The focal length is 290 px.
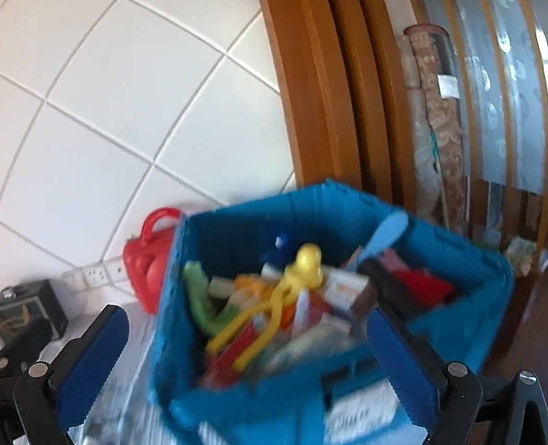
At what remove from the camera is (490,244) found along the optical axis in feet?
3.709

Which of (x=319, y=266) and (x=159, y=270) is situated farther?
(x=159, y=270)

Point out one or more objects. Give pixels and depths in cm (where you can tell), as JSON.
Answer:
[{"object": "blue crate", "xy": [254, 414]}, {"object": "yellow duck-headed toy", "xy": [282, 292], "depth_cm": 36.2}]

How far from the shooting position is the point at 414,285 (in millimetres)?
343

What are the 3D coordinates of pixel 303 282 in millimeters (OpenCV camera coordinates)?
(39, 77, 368)

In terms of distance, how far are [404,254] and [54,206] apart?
3.000 feet

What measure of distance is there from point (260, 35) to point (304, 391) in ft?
3.149

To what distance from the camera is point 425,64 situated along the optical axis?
36.60 inches

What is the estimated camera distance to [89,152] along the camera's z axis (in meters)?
0.704

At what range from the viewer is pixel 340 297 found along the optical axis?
33.5 centimetres

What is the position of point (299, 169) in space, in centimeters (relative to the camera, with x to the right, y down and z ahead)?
(7.9, -16.1, 88.3)

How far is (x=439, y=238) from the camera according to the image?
14.43 inches

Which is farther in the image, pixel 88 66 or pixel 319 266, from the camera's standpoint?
pixel 88 66

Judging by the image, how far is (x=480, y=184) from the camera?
1.154 meters

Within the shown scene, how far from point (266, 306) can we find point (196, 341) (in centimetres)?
9.5

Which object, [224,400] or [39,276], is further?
[39,276]

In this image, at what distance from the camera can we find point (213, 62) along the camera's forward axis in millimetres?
781

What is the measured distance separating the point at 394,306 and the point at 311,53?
772 mm
